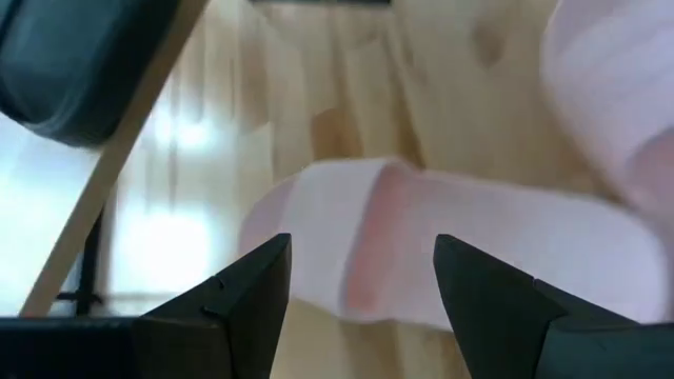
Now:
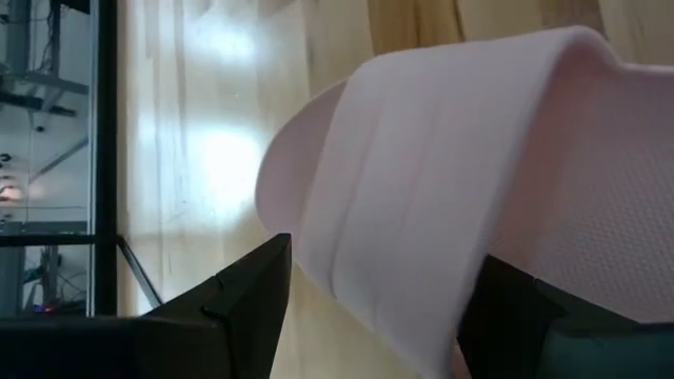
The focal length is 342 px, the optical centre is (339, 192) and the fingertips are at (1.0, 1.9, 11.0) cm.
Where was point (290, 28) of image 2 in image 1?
[260, 141]
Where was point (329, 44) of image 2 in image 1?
[287, 151]
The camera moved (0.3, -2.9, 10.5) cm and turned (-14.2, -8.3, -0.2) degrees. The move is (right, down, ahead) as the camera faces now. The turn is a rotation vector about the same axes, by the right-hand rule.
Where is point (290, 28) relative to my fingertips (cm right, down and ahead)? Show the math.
In image 1: (260, 141)
Lens distortion: small
With the camera's turn undone = (260, 141) rotated by (14.2, 8.3, 0.2) degrees = (308, 51)
Disparity in y = 51 - 28 = 23 px
Pixels from centre = 51 - 192 = -141 px
Depth = (focal length * move down - pixels from centre * move ahead) / disparity = (342 * (-2.9) - (-141) * 10.5) / 23 = (-991.8 - (-1480.5)) / 23 = 488.7 / 23 = 21.2 cm
Right of the camera = (x - centre x) * depth / focal length = (290 - 339) * 21.2 / 342 = -3.0 cm
Down from the camera = (y - centre y) * depth / focal length = (28 - 192) * 21.2 / 342 = -10.2 cm
Offset = (right, down, depth) - fingertips = (-3.0, -10.2, 21.2) - (1.0, 1.9, 11.0) = (-4.0, -12.1, 10.2) cm
Is that point where the fingertips would close? no
